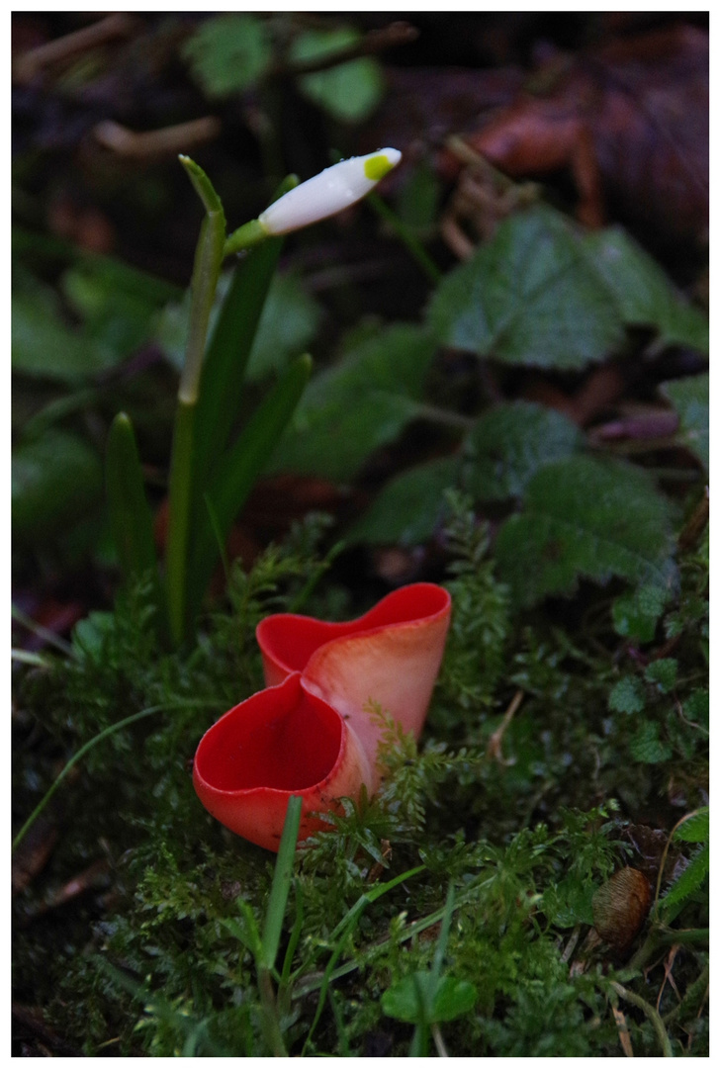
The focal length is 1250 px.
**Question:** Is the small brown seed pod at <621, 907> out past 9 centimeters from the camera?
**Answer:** yep

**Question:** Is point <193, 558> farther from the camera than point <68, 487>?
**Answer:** nope

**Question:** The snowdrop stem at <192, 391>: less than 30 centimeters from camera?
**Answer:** yep

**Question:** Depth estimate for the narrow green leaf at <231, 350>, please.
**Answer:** approximately 23.1 centimeters

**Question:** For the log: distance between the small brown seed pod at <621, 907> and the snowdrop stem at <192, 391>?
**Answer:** approximately 11.2 centimeters

